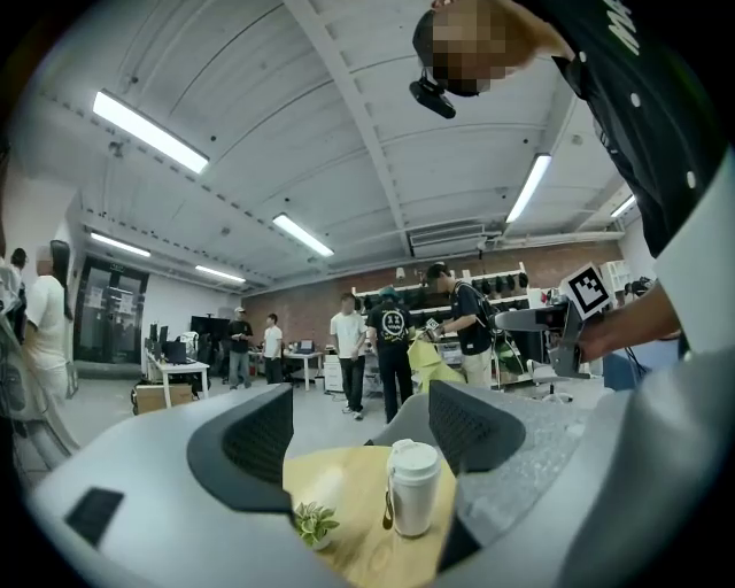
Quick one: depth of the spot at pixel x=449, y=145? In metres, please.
~1.4 m.

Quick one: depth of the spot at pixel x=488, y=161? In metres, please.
~1.5 m.

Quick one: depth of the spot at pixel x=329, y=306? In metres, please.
~4.1 m.

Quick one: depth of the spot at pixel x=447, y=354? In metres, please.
~2.4 m.

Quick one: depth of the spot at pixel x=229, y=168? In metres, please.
~1.4 m.

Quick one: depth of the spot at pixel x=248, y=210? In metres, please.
~2.1 m.

